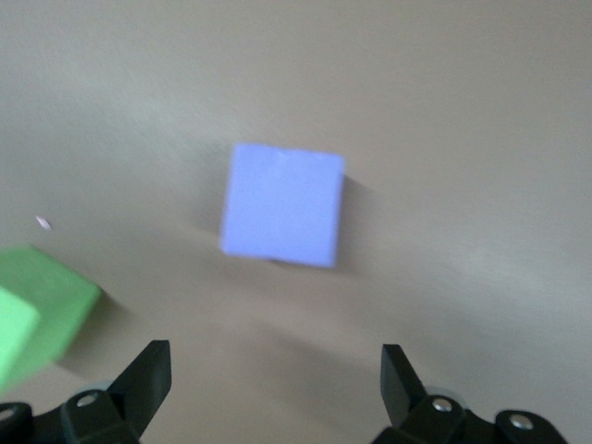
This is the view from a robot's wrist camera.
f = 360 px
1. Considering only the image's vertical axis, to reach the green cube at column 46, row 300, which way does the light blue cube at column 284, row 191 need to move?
down
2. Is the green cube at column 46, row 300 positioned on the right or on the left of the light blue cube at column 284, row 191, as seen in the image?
left
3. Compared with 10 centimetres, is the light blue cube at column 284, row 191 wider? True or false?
false
